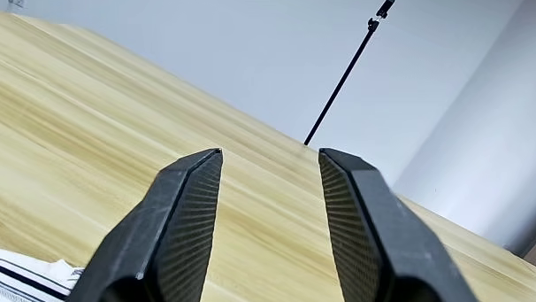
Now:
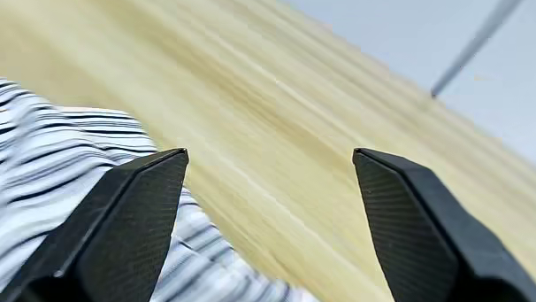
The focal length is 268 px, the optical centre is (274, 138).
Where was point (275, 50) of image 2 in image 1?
[173, 122]
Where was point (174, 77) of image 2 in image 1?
[67, 157]
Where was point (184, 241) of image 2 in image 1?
out of view
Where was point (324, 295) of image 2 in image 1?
out of view
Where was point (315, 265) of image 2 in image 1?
out of view
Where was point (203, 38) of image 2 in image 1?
[97, 114]
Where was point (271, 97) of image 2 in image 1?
hidden
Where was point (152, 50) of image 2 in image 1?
[40, 131]
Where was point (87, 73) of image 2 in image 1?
out of view
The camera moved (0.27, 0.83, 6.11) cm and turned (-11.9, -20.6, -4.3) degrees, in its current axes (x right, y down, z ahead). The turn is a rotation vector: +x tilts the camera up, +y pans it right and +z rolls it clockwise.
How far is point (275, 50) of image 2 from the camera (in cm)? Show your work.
Match in image 1: (173, 122)
Lens distortion: small
Corrected for the turn = (173, 122) rotated by (11.9, 20.6, 4.3) degrees = (276, 63)
Shift in y = 63 - 50 = 13 px
Pixels from centre = 63 - 138 = -75 px
Depth = (focal length * move down - pixels from centre * move ahead) / shift = (268 * 0.83 - (-75) * 6.11) / 13 = (222.44 - (-458.25)) / 13 = 680.69 / 13 = 52.4 cm
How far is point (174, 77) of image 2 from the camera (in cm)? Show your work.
Match in image 1: (67, 157)
Lens distortion: small
Corrected for the turn = (67, 157) rotated by (11.9, 20.6, 4.3) degrees = (192, 92)
Shift in x = 192 - 174 = 18 px
Pixels from centre = 192 - 274 = -82 px
Depth = (focal length * move right - pixels from centre * move ahead) / shift = (268 * 0.27 - (-82) * 6.11) / 18 = (72.36 - (-501.02)) / 18 = 573.38 / 18 = 31.9 cm
